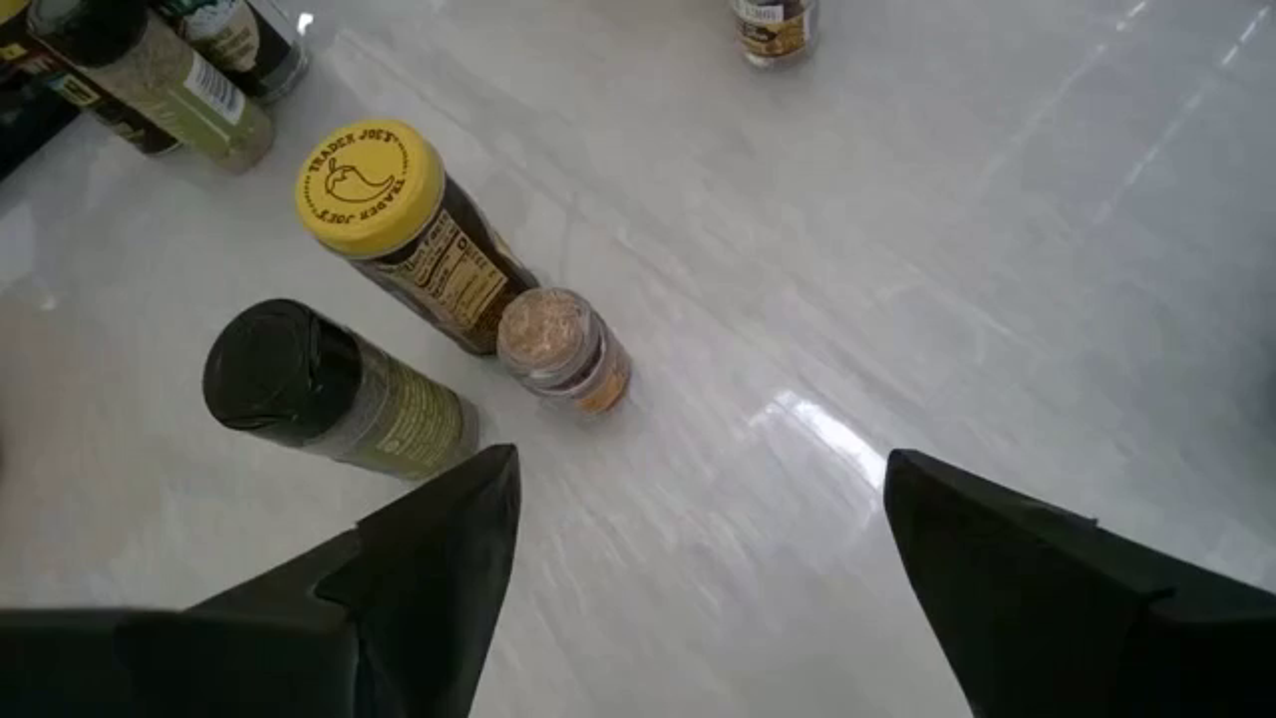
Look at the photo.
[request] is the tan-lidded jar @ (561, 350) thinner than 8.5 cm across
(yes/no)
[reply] Yes.
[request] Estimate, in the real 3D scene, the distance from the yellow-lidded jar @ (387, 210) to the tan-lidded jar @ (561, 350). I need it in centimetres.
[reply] 7.4 cm.
